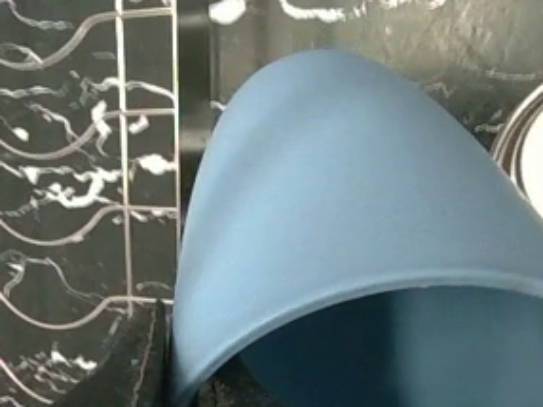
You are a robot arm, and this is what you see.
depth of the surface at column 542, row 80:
289 millimetres
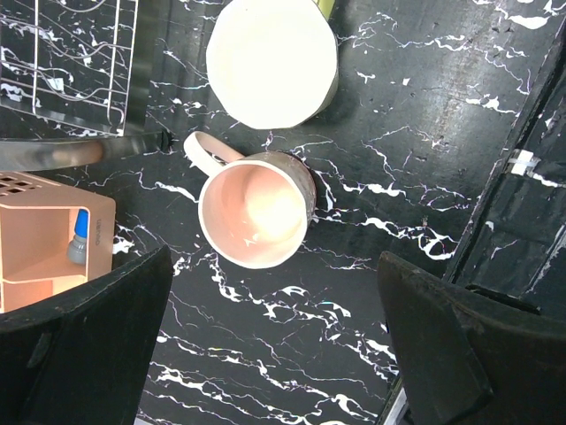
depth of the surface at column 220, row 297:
402 millimetres
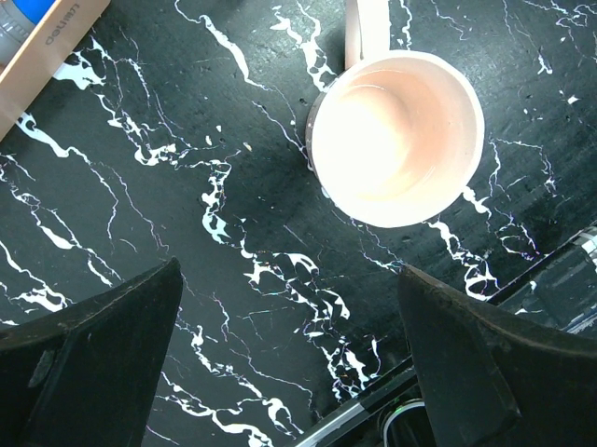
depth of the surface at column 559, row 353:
59 millimetres
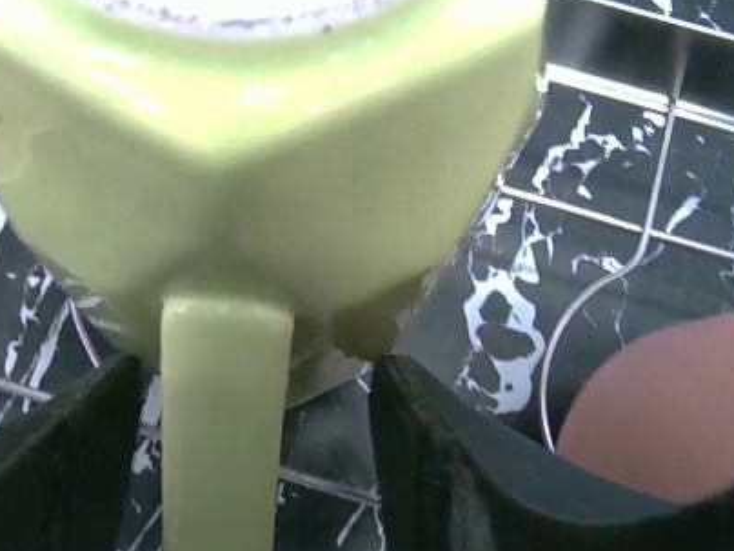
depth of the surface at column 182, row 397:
100 millimetres
